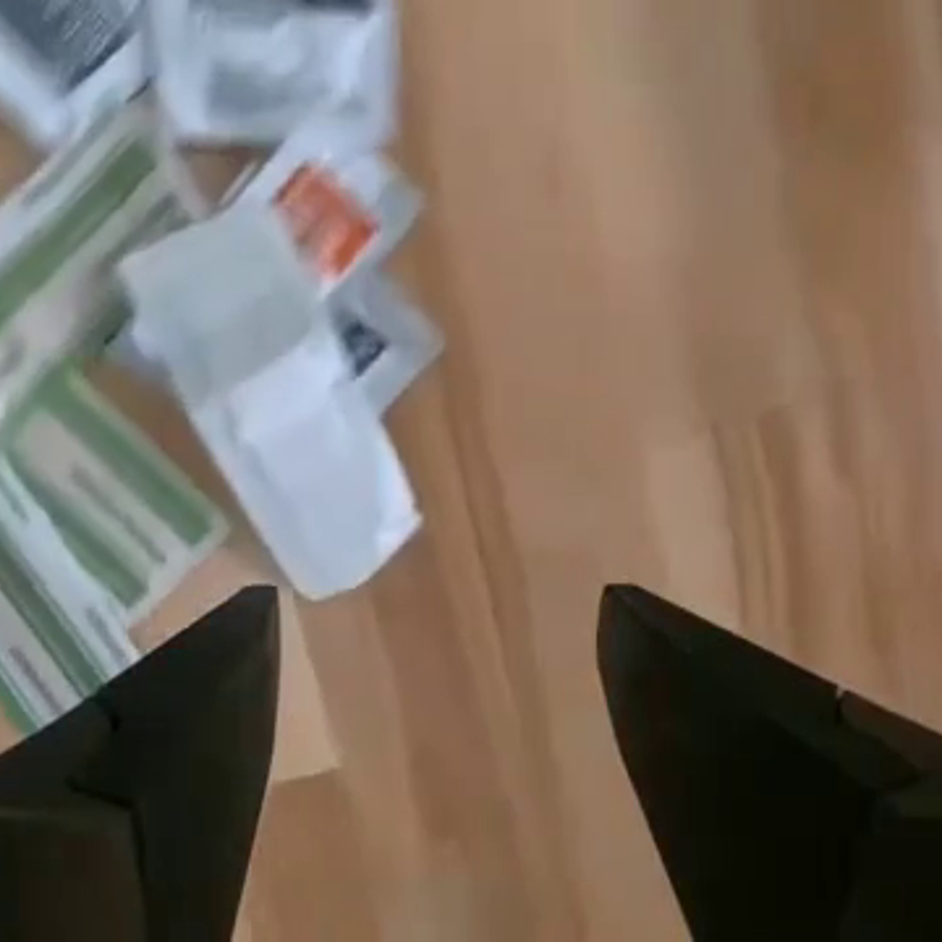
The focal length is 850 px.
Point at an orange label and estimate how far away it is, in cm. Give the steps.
Location: (331, 223)
Edge pixels: (286, 185), (356, 255)
Size in the image = √((356 − 286)² + (255 − 185)²) = 99 px
Actual size ≈ 2.1 cm
Distance = focal length × actual size ÷ size in the image = 850 × 2.1 ÷ 99 = 18.0 cm
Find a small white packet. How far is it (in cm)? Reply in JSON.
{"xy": [51, 53], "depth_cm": 17.0}
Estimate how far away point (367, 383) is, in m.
0.187
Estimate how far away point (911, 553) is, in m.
0.206
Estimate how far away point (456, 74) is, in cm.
18.1
